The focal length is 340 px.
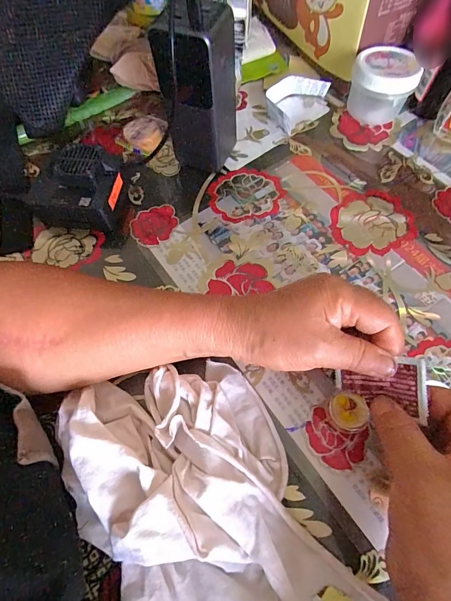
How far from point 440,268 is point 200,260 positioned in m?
0.214

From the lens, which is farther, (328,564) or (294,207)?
(294,207)

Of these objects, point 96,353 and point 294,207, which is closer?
point 96,353

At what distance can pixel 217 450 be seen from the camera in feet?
0.705

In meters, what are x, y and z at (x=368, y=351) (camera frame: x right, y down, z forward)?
(0.087, 0.031, 0.204)

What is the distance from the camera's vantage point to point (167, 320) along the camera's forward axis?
22.0 cm

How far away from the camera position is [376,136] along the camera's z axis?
37.0 cm

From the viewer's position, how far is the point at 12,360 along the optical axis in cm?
21.6

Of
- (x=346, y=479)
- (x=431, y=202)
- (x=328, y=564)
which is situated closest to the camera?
(x=328, y=564)

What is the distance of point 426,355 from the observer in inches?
10.42

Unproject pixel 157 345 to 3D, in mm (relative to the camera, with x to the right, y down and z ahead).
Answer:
(-45, 30, 223)

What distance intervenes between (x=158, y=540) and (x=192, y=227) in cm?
25.0

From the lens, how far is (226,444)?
8.62 inches

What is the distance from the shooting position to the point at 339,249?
12.25 inches

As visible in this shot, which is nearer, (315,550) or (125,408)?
(315,550)

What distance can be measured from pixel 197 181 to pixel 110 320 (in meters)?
0.200

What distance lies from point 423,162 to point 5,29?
0.496 m

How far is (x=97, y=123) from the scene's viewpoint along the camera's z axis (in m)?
0.409

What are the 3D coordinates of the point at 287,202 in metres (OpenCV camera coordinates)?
(0.062, -0.099, 0.337)

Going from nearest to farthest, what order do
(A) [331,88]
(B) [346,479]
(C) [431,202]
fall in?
(B) [346,479], (C) [431,202], (A) [331,88]

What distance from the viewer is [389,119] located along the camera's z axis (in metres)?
0.377

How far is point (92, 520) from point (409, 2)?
1.735ft

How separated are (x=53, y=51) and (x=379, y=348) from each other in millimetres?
506
